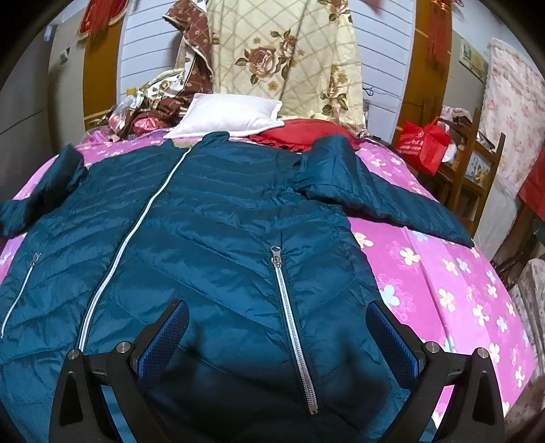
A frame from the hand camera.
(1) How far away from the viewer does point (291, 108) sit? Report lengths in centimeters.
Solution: 93.5 cm
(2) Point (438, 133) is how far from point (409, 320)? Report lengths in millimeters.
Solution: 1147 mm
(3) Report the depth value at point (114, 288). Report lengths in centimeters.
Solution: 15.1 cm
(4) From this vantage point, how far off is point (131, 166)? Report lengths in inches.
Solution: 14.4 in
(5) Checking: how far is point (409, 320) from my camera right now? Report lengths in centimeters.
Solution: 19.4 cm
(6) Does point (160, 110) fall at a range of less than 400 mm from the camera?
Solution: No
